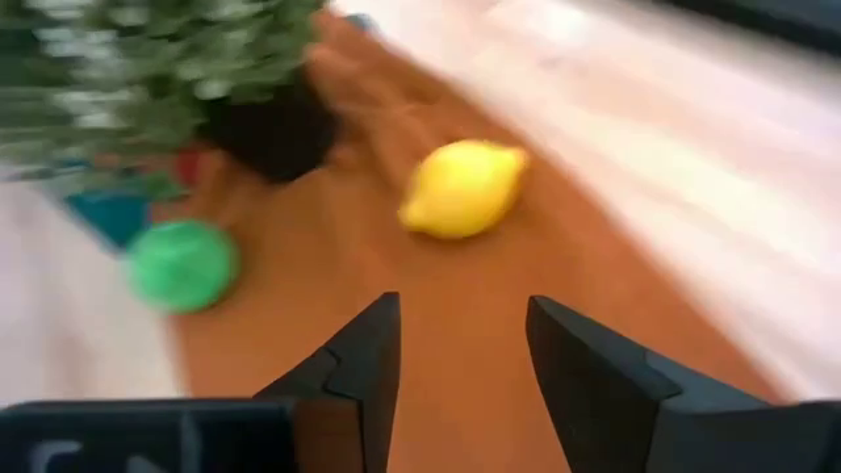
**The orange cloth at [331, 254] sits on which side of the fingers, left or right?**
Left

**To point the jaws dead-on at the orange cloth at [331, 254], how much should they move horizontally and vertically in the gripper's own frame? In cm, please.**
5.6 cm to the left, 3.1 cm down

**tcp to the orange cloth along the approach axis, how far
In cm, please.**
11.5 cm

